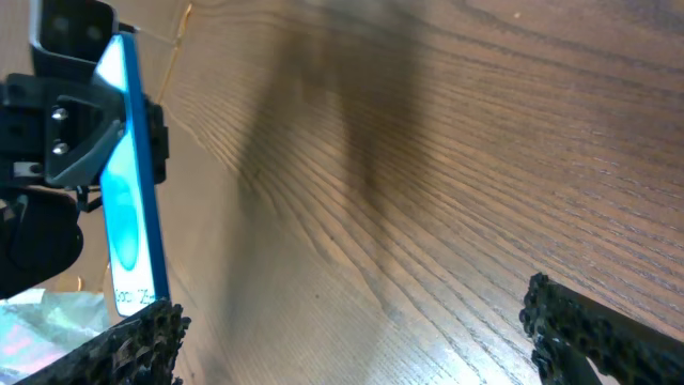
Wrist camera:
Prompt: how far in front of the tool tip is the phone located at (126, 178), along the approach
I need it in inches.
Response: 3.9 inches

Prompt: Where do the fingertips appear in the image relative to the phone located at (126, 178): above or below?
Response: below

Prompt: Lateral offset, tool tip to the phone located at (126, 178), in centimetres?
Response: left 11.5 centimetres

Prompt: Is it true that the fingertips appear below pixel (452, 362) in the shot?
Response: no

